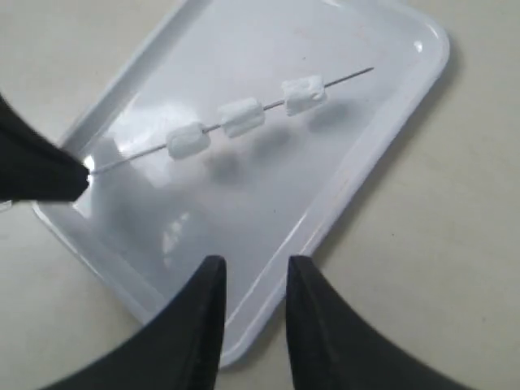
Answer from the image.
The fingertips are 0.12 m off the tabletop.
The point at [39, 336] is 0.00 m above the tabletop.
